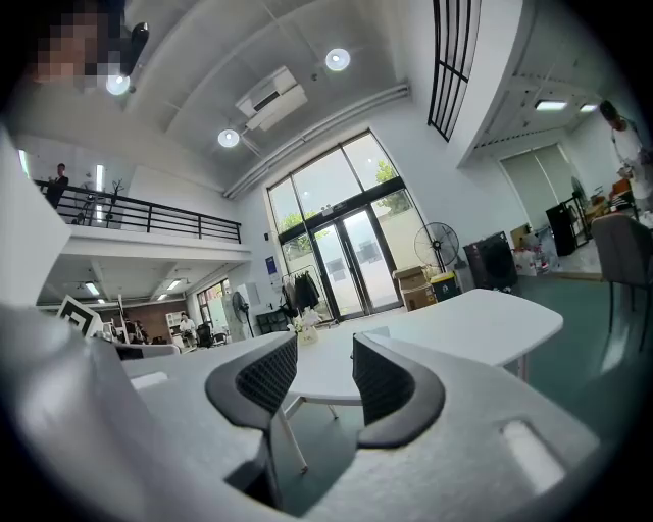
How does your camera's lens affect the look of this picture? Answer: The wide-angle lens bends straight lines and leaves dark, rounded corners.
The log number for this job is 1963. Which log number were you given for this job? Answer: 1963
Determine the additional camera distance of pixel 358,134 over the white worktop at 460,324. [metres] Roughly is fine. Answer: 3.1
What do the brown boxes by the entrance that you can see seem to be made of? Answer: Cardboard
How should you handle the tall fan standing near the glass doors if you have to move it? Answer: Grip its stand, not the blades
